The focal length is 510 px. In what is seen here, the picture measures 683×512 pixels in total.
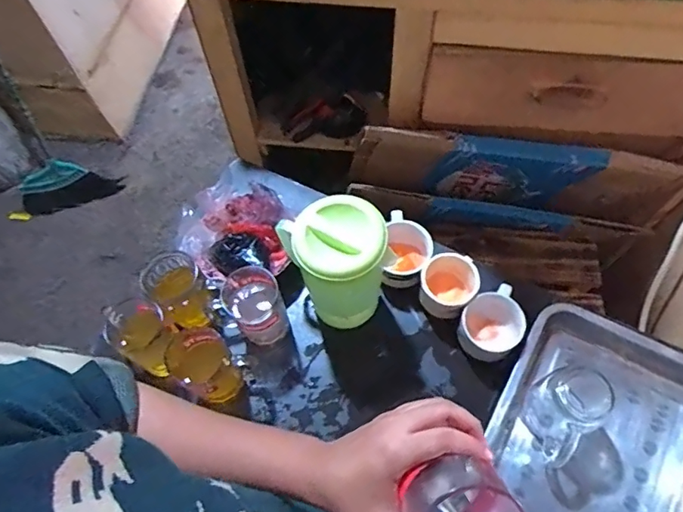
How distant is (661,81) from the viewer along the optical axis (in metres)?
0.725

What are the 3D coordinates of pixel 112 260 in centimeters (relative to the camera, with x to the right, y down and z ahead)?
(-78.3, 1.4, 174.9)

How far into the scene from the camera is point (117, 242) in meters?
1.814

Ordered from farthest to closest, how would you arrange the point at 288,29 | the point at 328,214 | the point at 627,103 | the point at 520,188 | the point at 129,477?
the point at 520,188 → the point at 288,29 → the point at 627,103 → the point at 328,214 → the point at 129,477

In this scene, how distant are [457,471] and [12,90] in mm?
2020

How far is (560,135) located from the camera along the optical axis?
0.809 meters

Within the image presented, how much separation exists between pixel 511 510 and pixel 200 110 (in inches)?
72.01

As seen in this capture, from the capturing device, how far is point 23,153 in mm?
1870

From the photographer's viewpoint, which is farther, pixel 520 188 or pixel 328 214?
pixel 520 188

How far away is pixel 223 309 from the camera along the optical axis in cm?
68.9

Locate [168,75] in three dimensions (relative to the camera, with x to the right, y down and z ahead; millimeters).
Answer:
(-709, -737, 2093)

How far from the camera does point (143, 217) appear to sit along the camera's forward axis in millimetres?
1819

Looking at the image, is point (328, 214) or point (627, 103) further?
point (627, 103)

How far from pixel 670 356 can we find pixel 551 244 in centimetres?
31.6

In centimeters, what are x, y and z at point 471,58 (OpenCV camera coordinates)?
(18.7, -28.5, 73.7)

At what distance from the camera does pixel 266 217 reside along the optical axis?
819 mm

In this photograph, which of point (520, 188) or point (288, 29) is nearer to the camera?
point (288, 29)

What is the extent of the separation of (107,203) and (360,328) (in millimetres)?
1443

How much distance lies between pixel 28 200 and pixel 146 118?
0.538 metres

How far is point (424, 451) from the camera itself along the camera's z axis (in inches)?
14.65

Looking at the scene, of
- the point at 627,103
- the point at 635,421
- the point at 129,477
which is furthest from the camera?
the point at 627,103

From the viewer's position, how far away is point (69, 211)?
186.6cm

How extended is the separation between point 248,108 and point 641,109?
24.87 inches
